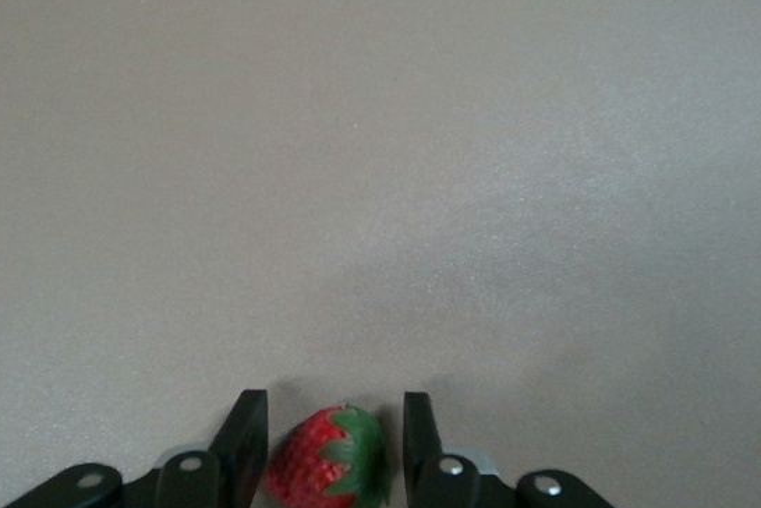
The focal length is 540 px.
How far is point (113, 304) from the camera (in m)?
0.17
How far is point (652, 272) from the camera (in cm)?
18.6
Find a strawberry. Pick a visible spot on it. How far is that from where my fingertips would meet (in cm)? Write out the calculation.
Where the fingertips would meet: pixel (334, 442), depth ~ 16.4 cm
Strawberry: pixel (328, 472), depth ~ 14.0 cm
Forward = object depth - fingertip depth = 14.0 - 16.4 = -2.4 cm
Right of the fingertips ~ 0.0 cm
Down from the fingertips ~ -0.1 cm
Distance = sqrt(forward**2 + right**2 + down**2) = sqrt((-2.4)**2 + 0.0**2 + (-0.1)**2) = 2.4 cm
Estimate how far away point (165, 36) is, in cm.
19.3
